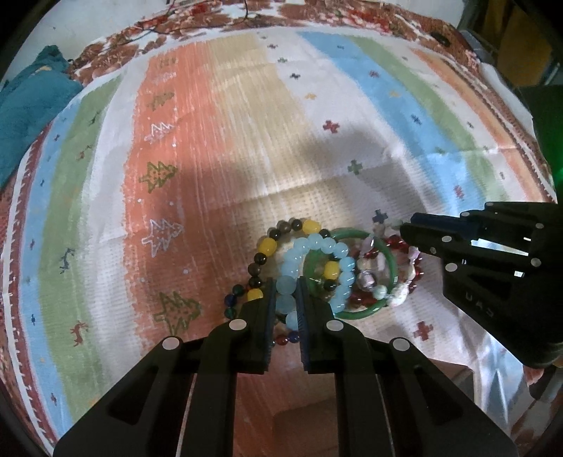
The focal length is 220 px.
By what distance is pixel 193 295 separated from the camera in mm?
152

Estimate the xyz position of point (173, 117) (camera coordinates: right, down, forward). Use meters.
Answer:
(-0.137, -0.141, 0.212)

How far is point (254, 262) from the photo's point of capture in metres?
0.166

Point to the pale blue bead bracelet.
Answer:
(318, 246)

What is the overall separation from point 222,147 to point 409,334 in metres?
0.251

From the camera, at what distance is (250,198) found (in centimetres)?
18.4

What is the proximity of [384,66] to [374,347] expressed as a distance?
455mm

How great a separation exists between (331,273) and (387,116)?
0.222 meters

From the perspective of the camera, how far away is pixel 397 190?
0.194 m

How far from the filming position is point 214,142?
20.2cm

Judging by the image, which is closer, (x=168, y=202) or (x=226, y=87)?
(x=168, y=202)

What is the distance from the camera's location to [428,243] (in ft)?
0.392

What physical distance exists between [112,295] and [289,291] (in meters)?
0.160

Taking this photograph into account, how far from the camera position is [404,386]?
0.044m

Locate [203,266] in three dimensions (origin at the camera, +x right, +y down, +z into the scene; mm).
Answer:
(-64, 27, 161)

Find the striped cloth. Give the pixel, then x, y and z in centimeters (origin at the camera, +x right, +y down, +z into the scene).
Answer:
[246,141], at (-3.9, -9.3, 20.5)

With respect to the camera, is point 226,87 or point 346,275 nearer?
point 346,275

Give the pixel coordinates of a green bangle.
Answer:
(352, 313)

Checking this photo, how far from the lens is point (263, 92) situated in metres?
0.232
